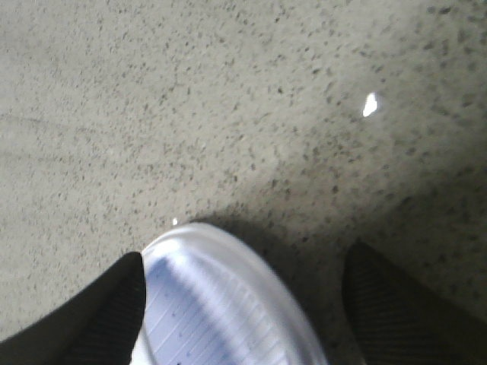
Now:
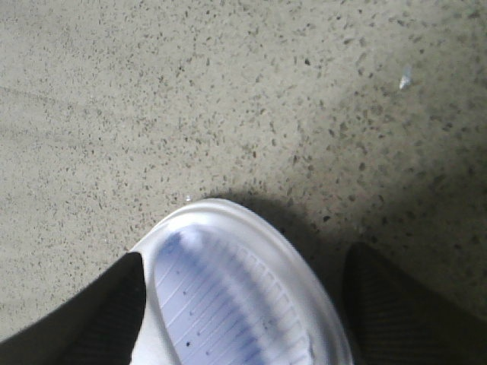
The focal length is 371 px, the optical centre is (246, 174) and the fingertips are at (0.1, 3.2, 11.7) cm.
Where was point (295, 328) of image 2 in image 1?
[275, 349]
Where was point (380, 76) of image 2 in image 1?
[347, 104]
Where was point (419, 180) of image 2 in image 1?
[388, 202]
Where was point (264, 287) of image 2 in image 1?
[245, 309]
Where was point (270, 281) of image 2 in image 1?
[251, 304]
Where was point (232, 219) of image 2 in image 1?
[213, 244]
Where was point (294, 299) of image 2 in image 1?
[273, 322]
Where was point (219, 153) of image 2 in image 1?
[203, 178]
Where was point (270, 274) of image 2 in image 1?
[251, 298]
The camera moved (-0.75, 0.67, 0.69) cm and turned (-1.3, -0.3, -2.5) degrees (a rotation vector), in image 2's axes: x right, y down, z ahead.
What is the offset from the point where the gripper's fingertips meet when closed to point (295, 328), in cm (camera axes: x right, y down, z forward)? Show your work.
Match in image 1: (275, 349)
Lens distortion: small
Corrected for the turn = (275, 349) rotated by (1.3, 0.3, 2.5) degrees = (269, 340)
Shift in x = 269 − 295 = -26 px
Pixels from centre = 269 − 246 = 23 px
Depth = (focal length × move right − pixels from centre × move ahead) ÷ shift = (371 × (-0.75) − 23 × 0.69) ÷ (-26) = (-278.25 − 15.87) ÷ (-26) = -294.12 ÷ (-26) = 11.3 cm
Right of the camera = (x − centre x) × depth ÷ focal length = (295 − 246) × 11.3 ÷ 371 = 1.5 cm
Down from the camera = (y − centre y) × depth ÷ focal length = (328 − 174) × 11.3 ÷ 371 = 4.7 cm
Offset = (right, down, depth) − fingertips = (1.5, 4.7, 11.3) − (0.1, 3.2, 11.7) = (1.4, 1.5, -0.4) cm
Would closing now pinch that exact spot? maybe
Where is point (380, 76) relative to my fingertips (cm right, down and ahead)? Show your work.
Match in image 1: (347, 104)
Lens distortion: small
Corrected for the turn = (347, 104) rotated by (1.3, 0.3, 2.5) degrees = (353, 100)
Shift in x = 353 − 380 = -27 px
Pixels from centre = 353 − 246 = 107 px
Depth = (focal length × move right − pixels from centre × move ahead) ÷ shift = (371 × (-0.75) − 107 × 0.69) ÷ (-27) = (-278.25 − 73.83) ÷ (-27) = -352.08 ÷ (-27) = 13.0 cm
Right of the camera = (x − centre x) × depth ÷ focal length = (380 − 246) × 13.0 ÷ 371 = 4.7 cm
Down from the camera = (y − centre y) × depth ÷ focal length = (76 − 174) × 13.0 ÷ 371 = -3.4 cm
Offset = (right, down, depth) − fingertips = (4.7, -3.4, 13.0) − (0.1, 3.2, 11.7) = (4.6, -6.6, 1.3) cm
Would closing now pinch that exact spot? no
